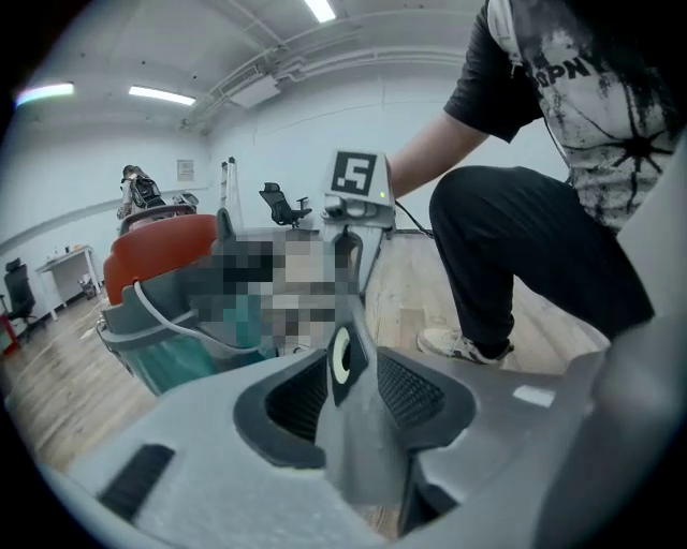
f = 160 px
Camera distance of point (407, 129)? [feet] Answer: 6.2 ft
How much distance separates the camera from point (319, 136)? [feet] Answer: 7.4 ft
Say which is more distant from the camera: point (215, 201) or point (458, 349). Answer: point (215, 201)
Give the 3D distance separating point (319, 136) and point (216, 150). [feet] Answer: 9.8 ft
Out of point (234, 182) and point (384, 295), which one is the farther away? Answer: point (234, 182)
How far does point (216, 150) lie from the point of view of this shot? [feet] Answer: 9.2 ft
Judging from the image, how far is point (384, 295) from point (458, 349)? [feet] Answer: 1.5 ft
